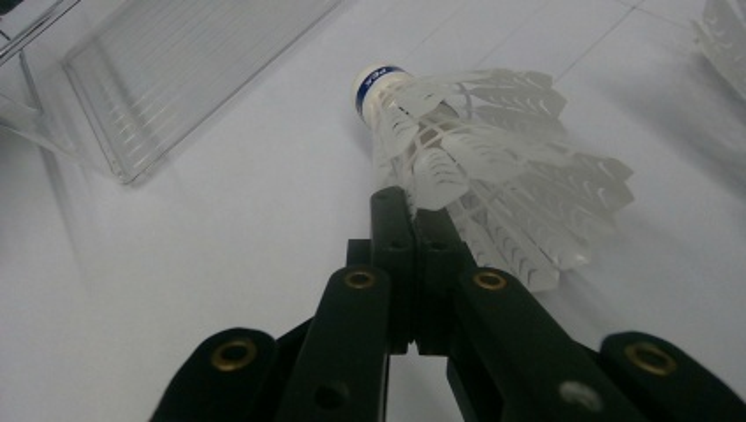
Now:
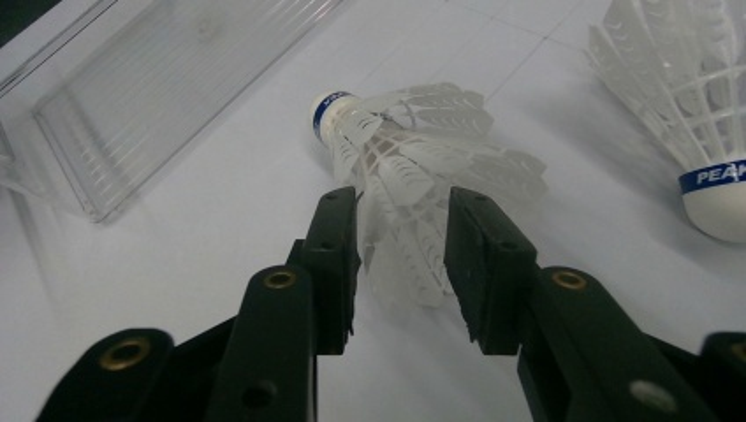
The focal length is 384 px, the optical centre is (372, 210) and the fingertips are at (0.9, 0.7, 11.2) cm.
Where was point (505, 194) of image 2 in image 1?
[575, 197]
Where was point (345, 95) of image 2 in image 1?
[396, 70]
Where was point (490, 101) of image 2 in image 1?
[562, 78]
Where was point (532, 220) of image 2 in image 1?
[608, 233]
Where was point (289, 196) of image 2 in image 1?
[326, 172]
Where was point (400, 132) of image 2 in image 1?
[450, 119]
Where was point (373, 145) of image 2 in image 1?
[417, 132]
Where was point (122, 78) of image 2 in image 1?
[154, 31]
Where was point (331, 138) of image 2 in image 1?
[376, 114]
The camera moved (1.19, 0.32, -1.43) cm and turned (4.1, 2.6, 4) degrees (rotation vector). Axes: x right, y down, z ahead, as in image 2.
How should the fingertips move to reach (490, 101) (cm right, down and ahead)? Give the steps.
Same point in image 1: (562, 78)
Lens distortion: small
Without the rotation = (562, 78) rotated by (-4.1, -2.6, -4) degrees = (529, 99)
Shift in x = 529 - 490 = 39 px
Pixels from centre = 529 - 372 = 157 px
Depth = (focal length · move right - pixels from centre · move ahead) / shift = (384 · 1.19 - 157 · (-1.43)) / 39 = (456.96 - (-224.51)) / 39 = 681.47 / 39 = 17.5 cm
Right of the camera = (x - centre x) · depth / focal length = (490 - 372) · 17.5 / 384 = 5.4 cm
Down from the camera = (y - centre y) · depth / focal length = (101 - 210) · 17.5 / 384 = -5.0 cm
Offset = (right, down, depth) - fingertips = (5.4, -5.0, 17.5) - (0.9, 0.7, 11.2) = (4.5, -5.7, 6.3) cm
Between the fingers? no
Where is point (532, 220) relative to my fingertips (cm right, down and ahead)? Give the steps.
Same point in image 1: (608, 233)
Lens distortion: small
Without the rotation = (608, 233) rotated by (-4.1, -2.6, -4) degrees = (588, 244)
Shift in x = 588 - 532 = 56 px
Pixels from centre = 588 - 372 = 216 px
Depth = (focal length · move right - pixels from centre · move ahead) / shift = (384 · 1.19 - 216 · (-1.43)) / 56 = (456.96 - (-308.88)) / 56 = 765.84 / 56 = 13.7 cm
Right of the camera = (x - centre x) · depth / focal length = (532 - 372) · 13.7 / 384 = 5.7 cm
Down from the camera = (y - centre y) · depth / focal length = (220 - 210) · 13.7 / 384 = 0.4 cm
Offset = (right, down, depth) - fingertips = (5.7, 0.4, 13.7) - (0.9, 0.7, 11.2) = (4.8, -0.3, 2.5) cm
Between the fingers? no
